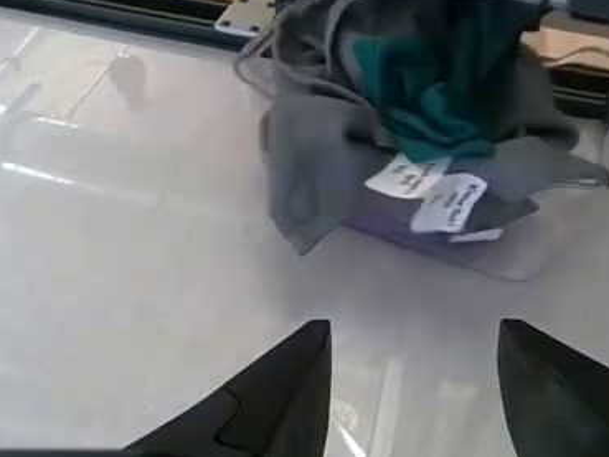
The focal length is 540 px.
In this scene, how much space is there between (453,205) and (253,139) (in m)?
0.223

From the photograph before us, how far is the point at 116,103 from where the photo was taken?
1.673 feet

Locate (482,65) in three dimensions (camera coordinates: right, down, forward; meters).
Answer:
(0.097, -0.089, 0.285)

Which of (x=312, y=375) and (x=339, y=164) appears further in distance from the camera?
(x=339, y=164)

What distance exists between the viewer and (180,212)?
419 millimetres

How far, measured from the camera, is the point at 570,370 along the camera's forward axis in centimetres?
7.5

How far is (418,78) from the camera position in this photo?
0.296 m

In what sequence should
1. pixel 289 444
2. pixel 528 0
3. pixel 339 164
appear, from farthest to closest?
pixel 339 164 → pixel 528 0 → pixel 289 444

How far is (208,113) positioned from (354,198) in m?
0.227

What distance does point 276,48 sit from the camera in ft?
1.141

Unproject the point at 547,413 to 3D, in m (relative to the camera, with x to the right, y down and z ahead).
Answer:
(0.037, 0.028, 0.077)

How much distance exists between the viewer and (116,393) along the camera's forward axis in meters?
0.321

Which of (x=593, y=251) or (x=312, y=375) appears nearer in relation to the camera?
(x=312, y=375)

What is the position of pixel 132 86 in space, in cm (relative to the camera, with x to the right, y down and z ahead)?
(-15.8, -13.2, 52.8)

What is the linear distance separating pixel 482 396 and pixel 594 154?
282mm

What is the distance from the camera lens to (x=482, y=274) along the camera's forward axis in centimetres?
37.8

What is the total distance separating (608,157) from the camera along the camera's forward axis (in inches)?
18.41

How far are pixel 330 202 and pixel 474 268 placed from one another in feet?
0.415

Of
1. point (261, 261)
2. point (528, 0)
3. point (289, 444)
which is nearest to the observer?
point (289, 444)

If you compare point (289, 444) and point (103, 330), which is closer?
point (289, 444)

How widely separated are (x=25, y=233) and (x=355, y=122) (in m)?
0.253

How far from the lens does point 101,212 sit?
0.419 metres

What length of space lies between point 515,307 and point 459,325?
0.148ft
